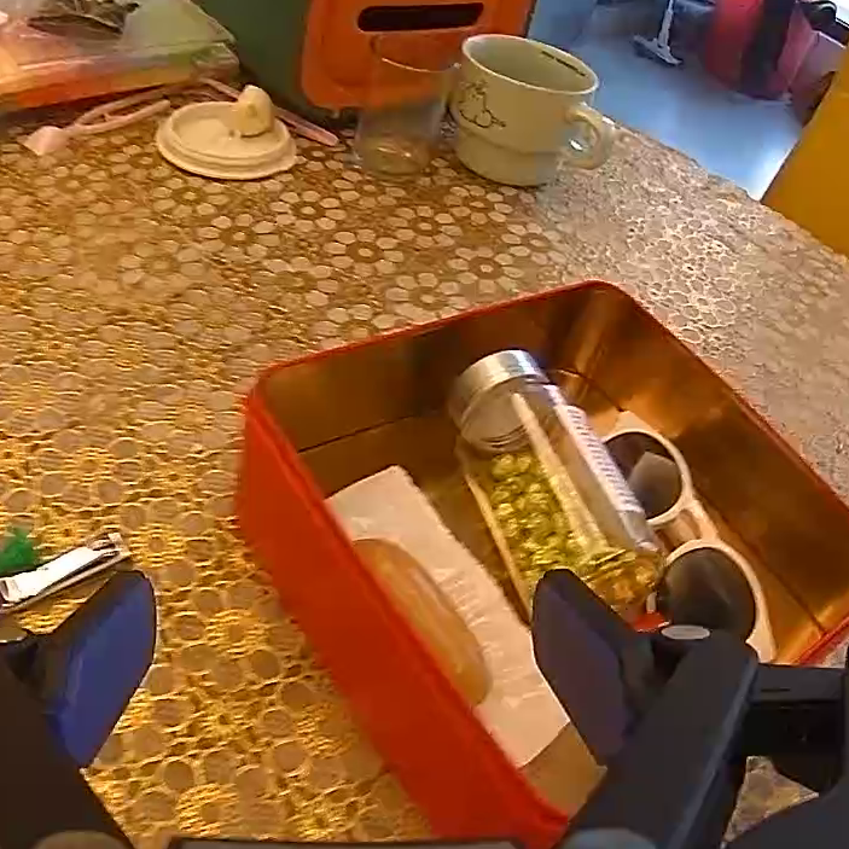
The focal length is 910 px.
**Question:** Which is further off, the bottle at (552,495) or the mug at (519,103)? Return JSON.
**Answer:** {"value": "mug"}

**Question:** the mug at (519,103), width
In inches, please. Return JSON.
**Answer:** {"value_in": 3.4}

